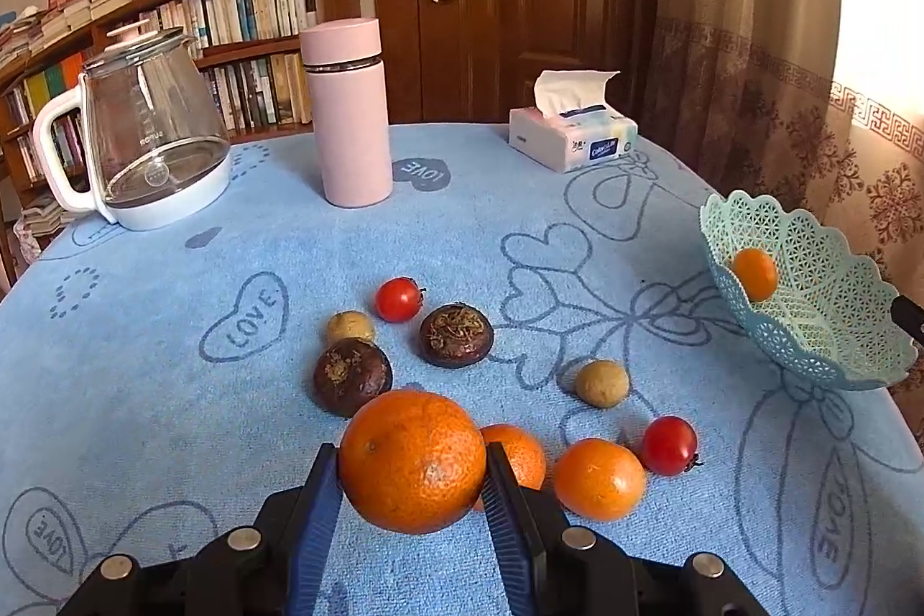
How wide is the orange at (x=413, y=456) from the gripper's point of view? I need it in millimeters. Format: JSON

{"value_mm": 37}

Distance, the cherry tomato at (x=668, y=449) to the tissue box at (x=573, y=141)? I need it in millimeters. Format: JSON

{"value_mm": 330}

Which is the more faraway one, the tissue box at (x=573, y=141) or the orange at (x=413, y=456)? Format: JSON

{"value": "tissue box"}

